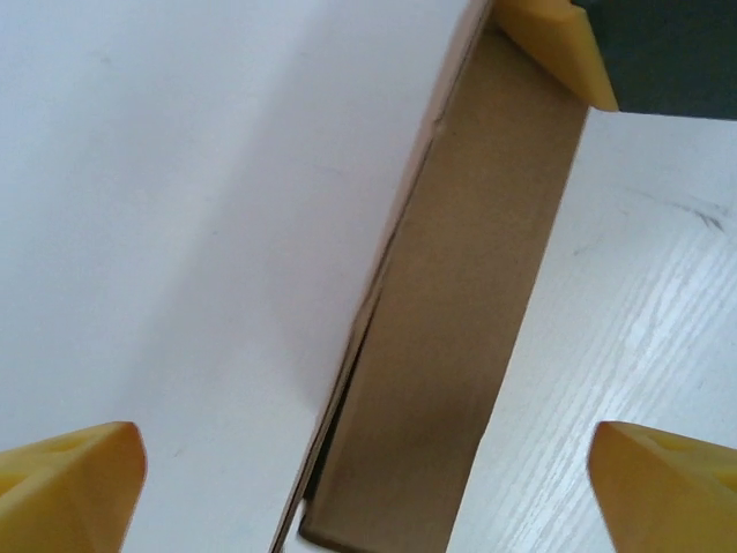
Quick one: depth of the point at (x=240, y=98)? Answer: That's 238 mm.
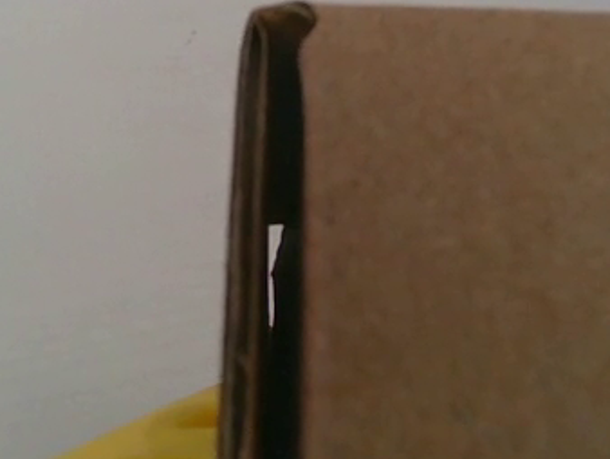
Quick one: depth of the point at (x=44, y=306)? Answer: That's 209 mm.
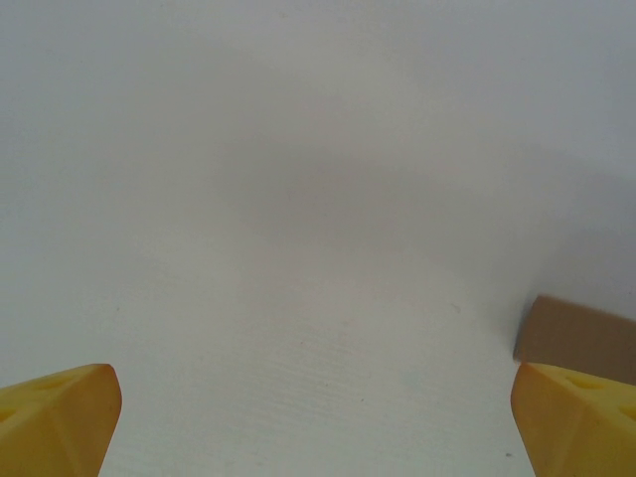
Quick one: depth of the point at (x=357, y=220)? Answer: That's 233 mm.
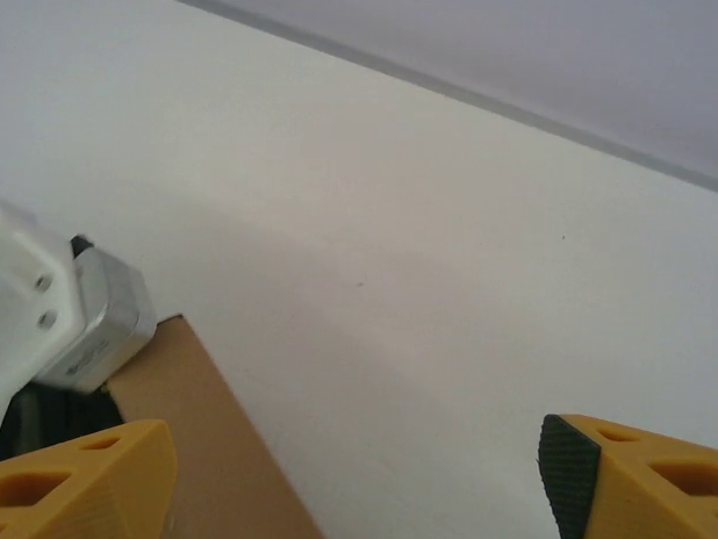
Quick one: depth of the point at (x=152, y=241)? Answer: That's 336 mm.
